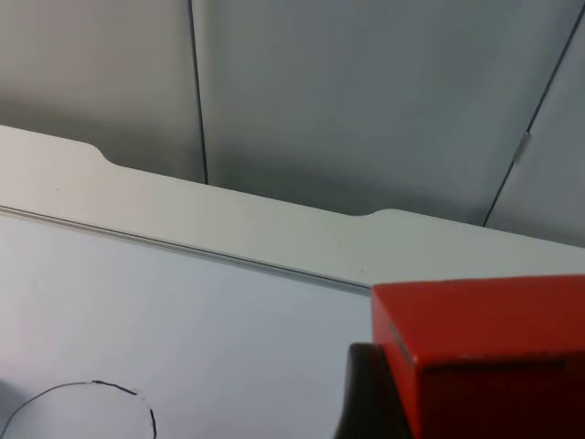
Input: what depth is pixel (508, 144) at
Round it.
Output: About 64 centimeters
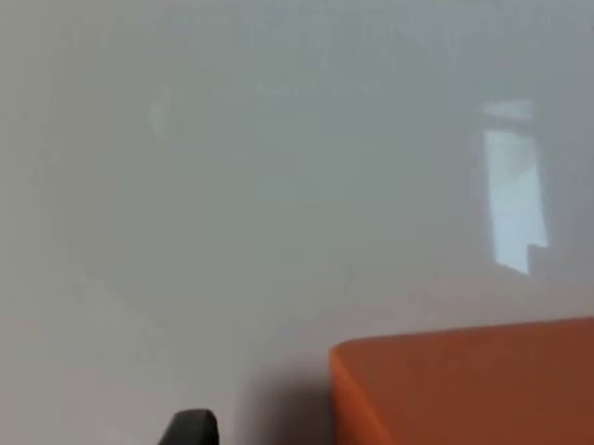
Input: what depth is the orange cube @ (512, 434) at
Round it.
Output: About 10 centimeters
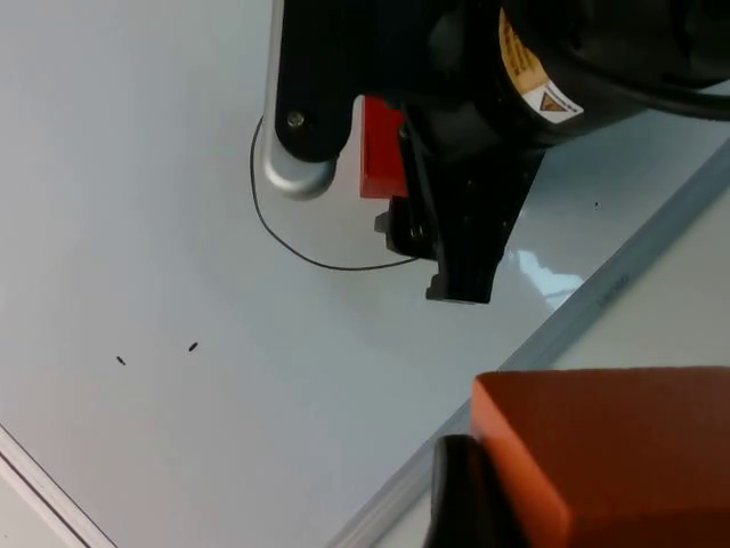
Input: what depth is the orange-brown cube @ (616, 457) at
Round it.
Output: About 9 centimeters
